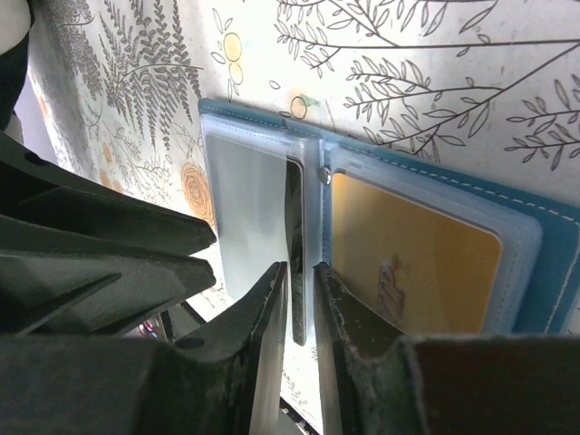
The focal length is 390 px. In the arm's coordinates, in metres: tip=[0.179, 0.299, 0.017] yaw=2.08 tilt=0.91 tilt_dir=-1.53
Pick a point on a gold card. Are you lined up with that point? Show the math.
Gold card: at (414, 258)
Where the gripper would land, going straight down: (305, 267)
Error right in the image ≈ 0.041 m
Error up in the image ≈ 0.023 m
Image right, in the arm's axes = (cos(yaw), sin(yaw)) = (cos(2.08), sin(2.08)) = (-0.487, 0.873)
Image up, in the arm's axes = (-sin(yaw), cos(yaw)) = (-0.873, -0.487)
Move = error right × image right + error up × image up = 0.041 × (-0.487, 0.873) + 0.023 × (-0.873, -0.487) = (-0.040, 0.025) m
New position = tip + move = (0.179, 0.299) + (-0.040, 0.025) = (0.139, 0.324) m
Length of the move = √((-0.040)² + 0.025²) = 0.047 m
Lined up (within 0.02 m)? 0.047 ≥ 0.02, so no
